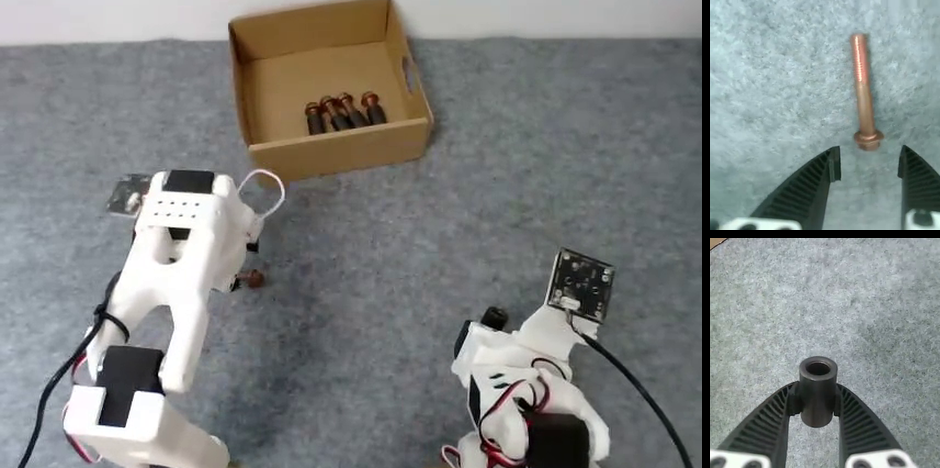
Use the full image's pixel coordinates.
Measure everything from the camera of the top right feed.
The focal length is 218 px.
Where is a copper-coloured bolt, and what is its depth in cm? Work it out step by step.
Position in the image: (864, 92)
Edge pixels: (852, 35), (870, 150)
Apparent span = √((870 - 852)² + (150 - 35)²) = 116 px
Real span ≈ 7.7 cm
Distance from the camera = focal length · real span / apparent span = 218 · 7.7 / 116 = 14.5 cm
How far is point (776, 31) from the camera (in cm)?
12.8
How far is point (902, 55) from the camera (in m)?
0.137
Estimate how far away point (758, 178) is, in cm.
17.3
